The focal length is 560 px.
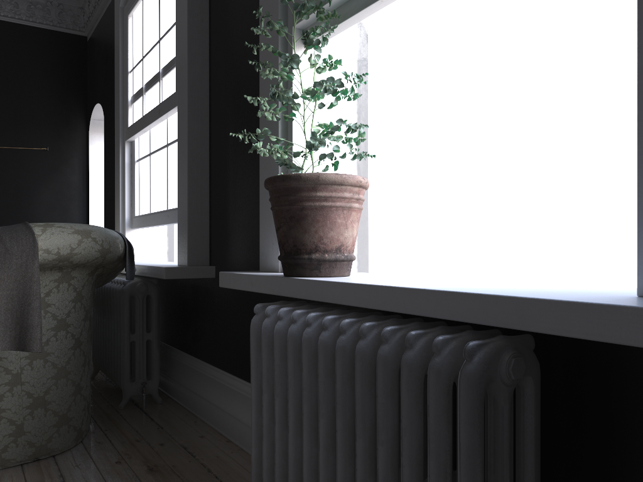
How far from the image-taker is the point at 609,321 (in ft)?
3.10

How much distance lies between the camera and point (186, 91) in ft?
10.5

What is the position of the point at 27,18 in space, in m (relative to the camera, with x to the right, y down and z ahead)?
(-3.27, -2.60, 6.19)

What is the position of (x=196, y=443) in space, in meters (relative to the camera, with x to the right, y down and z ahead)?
(-0.65, 0.99, 2.89)

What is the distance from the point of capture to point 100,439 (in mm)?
2953

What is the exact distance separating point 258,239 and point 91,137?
462 centimetres

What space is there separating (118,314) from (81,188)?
350 cm

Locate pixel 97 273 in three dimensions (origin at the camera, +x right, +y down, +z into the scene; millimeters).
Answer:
(-1214, 115, 3019)

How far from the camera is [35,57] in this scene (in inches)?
247

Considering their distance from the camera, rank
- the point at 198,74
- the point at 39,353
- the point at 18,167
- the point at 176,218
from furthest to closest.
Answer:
the point at 18,167
the point at 176,218
the point at 198,74
the point at 39,353

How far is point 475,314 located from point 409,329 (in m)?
0.21

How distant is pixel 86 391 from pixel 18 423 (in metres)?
0.42

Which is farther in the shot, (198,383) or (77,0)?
(77,0)

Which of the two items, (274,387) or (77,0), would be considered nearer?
(274,387)

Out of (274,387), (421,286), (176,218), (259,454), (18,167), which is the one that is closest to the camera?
(421,286)

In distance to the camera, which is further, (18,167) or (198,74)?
(18,167)

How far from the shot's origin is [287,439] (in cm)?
177

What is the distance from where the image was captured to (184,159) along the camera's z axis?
3.24m

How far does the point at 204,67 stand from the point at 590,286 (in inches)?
102

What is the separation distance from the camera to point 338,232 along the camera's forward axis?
1857 mm

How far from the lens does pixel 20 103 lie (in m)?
6.18

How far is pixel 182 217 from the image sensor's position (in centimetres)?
328

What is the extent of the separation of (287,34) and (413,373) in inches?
63.2
